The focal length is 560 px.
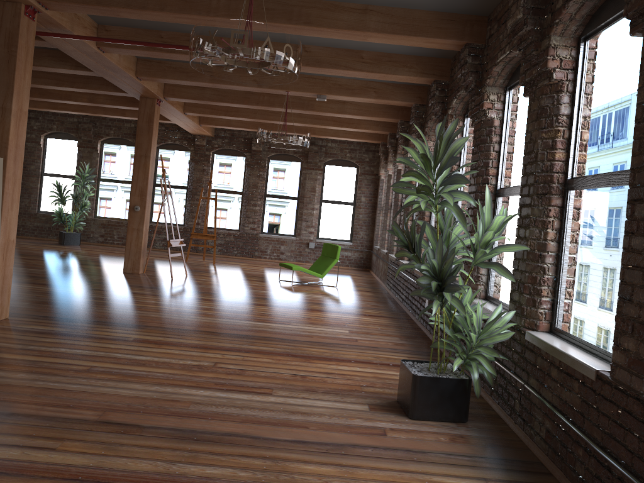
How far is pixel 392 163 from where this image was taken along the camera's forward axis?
12.6 metres

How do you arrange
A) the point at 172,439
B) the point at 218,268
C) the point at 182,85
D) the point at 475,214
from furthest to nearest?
the point at 218,268 → the point at 182,85 → the point at 475,214 → the point at 172,439

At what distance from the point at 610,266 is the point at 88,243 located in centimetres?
1378

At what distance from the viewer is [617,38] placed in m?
3.33

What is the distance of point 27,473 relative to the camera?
8.57 ft

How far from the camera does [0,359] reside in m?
4.27

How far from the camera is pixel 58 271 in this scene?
9.16 meters

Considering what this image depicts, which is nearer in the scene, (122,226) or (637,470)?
(637,470)

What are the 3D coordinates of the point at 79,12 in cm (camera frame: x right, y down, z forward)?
(-242, -203, 557)

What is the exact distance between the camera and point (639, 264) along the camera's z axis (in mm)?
2552

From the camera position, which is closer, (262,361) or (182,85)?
(262,361)

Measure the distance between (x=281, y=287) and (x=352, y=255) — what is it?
200 inches

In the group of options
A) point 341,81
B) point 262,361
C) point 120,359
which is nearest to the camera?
point 120,359

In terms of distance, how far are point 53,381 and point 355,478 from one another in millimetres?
2292

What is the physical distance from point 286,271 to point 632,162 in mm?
10193

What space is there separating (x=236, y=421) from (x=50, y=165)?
524 inches

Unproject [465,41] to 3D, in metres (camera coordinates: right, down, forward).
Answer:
(1.38, -1.67, 5.36)

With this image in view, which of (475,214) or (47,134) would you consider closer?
(475,214)

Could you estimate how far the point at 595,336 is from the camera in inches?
126

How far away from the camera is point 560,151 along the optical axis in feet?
12.4

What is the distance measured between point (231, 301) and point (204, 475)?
514cm

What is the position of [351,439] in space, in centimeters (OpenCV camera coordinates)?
(18, 136, 338)

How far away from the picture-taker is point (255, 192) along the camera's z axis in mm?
14572
